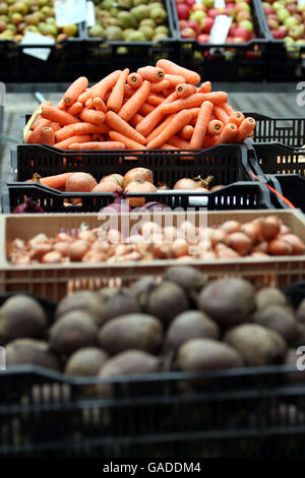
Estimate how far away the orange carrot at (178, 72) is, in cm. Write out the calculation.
Endpoints: (156, 62), (200, 81)
Real size ≈ 25.9 cm
Apparent size = √((200 − 156)² + (81 − 62)²) = 48 px
Focal length ≈ 700 px
Distance = focal length × real size ÷ apparent size = 700 × 25.9 ÷ 48 = 377.7 cm
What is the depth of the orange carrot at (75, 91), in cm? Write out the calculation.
Endpoints: (86, 78), (64, 104)
Real size ≈ 18.3 cm
Apparent size = √((86 − 64)² + (104 − 78)²) = 34 px
Distance = focal length × real size ÷ apparent size = 700 × 18.3 ÷ 34 = 376.8 cm
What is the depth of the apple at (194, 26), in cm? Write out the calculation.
Endpoints: (188, 21), (199, 32)
Real size ≈ 15.4 cm
Apparent size = √((199 − 188)² + (32 − 21)²) = 16 px
Distance = focal length × real size ÷ apparent size = 700 × 15.4 ÷ 16 = 673.8 cm
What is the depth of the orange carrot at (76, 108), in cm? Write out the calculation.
Endpoints: (81, 103), (70, 114)
Real size ≈ 8.1 cm
Apparent size = √((81 − 70)² + (114 − 103)²) = 16 px
Distance = focal length × real size ÷ apparent size = 700 × 8.1 ÷ 16 = 354.4 cm
